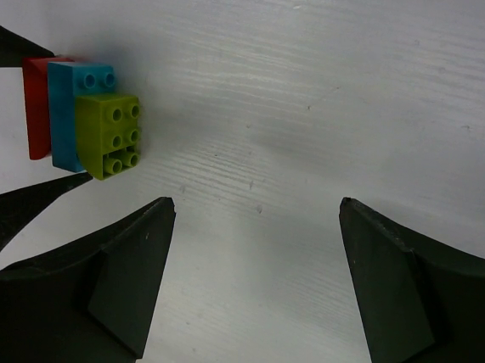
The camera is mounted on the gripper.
Turn the image a quarter turn anticlockwise: which of the lime brick at <108, 133> or the red lego at <34, 66> is then nearer the right-hand edge?
the lime brick
If the red lego at <34, 66> and the lime brick at <108, 133> swapped places, on which side of the red lego at <34, 66> would the lime brick at <108, 133> then be in the image, right or left?
left
If the lime brick at <108, 133> and the red lego at <34, 66> swapped places, which one would move leftward in the picture, the lime brick at <108, 133> or the red lego at <34, 66>?
the lime brick
Using screen coordinates where y increases downward, is the dy needed to move a cursor from the lime brick at <108, 133> to the red lego at <34, 66> positive or negative?
negative
If the gripper was sweeping leftward in the camera view to line up with the cyan lego at <70, 79> and stopped now, which describes its error, overshot or stopped short?
stopped short
If you stood in front of the camera facing into its lens, which hand would be on the side of the cyan lego at <70, 79>: left or right?
right
